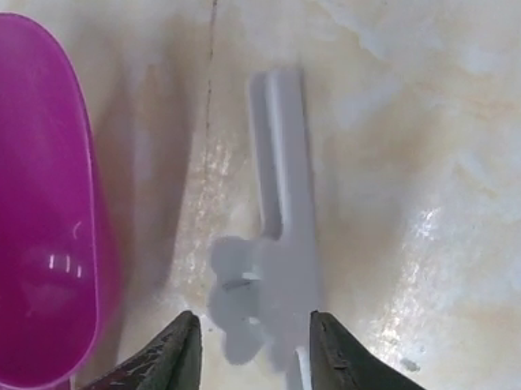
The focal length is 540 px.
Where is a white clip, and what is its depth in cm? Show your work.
Position in the image: (266, 293)
Edge pixels: (212, 266), (318, 266)
Span in the image = 318 − 212 = 106 px
Physical span ≈ 4.1 cm
Depth = focal length × physical span ÷ span in the image = 540 × 4.1 ÷ 106 = 20.9 cm
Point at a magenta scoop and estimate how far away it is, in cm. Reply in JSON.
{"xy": [30, 266], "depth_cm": 19.8}
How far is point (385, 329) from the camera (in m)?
0.204
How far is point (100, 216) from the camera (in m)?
0.165
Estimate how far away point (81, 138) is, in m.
0.153
